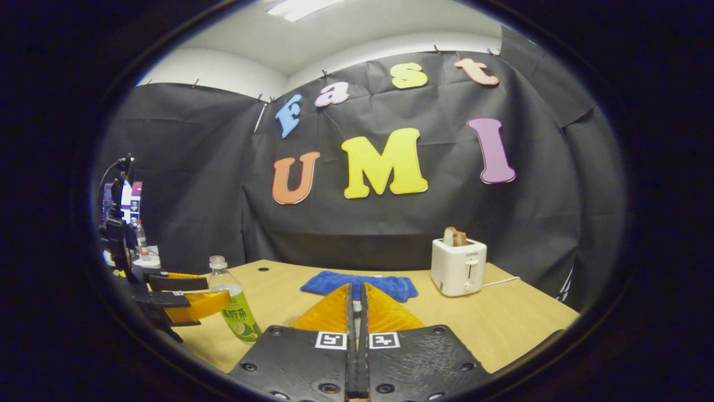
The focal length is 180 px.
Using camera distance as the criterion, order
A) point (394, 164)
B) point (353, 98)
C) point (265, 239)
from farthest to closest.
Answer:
point (265, 239)
point (353, 98)
point (394, 164)

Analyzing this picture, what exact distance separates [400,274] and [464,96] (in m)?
0.94

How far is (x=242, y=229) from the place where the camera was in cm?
107.5

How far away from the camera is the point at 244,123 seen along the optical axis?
995 mm

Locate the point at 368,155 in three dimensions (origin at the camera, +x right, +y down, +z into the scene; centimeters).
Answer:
(6.7, -30.8, 75.5)

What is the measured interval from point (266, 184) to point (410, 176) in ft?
2.71

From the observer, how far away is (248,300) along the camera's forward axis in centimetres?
45.9

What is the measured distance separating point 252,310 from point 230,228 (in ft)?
2.66

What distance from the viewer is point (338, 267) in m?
0.86

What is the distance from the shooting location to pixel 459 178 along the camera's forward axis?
58.9 centimetres

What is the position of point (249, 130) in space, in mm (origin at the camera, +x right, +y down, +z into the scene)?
(-768, -731, 1047)

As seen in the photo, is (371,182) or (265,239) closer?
(371,182)

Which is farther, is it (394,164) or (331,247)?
(331,247)

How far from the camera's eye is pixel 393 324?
80mm

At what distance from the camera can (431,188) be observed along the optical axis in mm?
643

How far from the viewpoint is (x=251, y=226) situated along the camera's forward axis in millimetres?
1066

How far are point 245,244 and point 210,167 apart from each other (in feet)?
2.06

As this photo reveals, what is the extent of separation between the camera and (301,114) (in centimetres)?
94.4

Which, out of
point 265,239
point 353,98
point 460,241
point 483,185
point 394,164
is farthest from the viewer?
point 265,239

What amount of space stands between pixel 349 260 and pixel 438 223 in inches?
17.09

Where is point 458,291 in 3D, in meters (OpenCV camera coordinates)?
(0.280, 0.221, 0.398)

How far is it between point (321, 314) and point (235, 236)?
120.7 centimetres

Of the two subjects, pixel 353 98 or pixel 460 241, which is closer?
pixel 460 241
